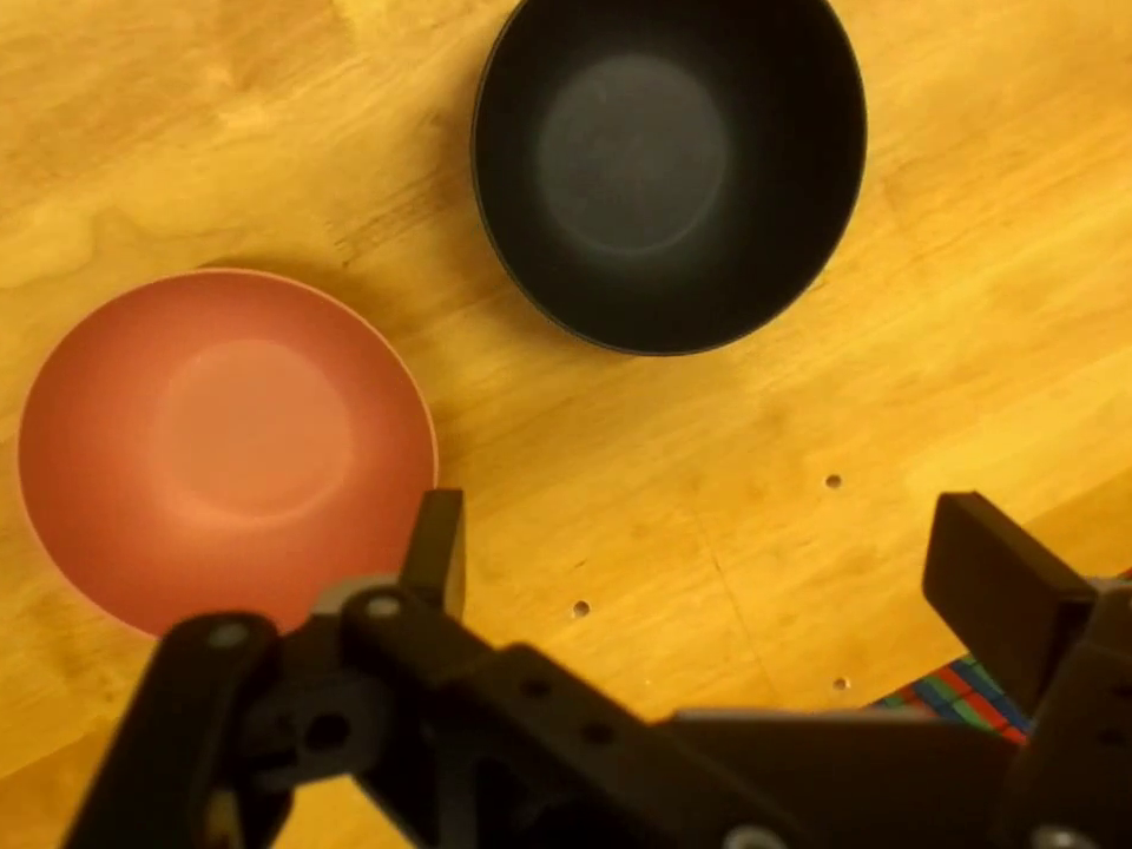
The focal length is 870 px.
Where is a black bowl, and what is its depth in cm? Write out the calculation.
Location: (669, 116)
Edge pixels: (474, 177), (861, 177)
Size in pixels = 861 - 474 = 387 px
True size ≈ 16.7 cm
Depth = focal length * true size / size in pixels = 870 * 16.7 / 387 = 37.5 cm
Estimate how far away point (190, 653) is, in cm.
10.3
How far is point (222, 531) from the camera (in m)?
0.431
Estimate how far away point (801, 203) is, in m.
0.396
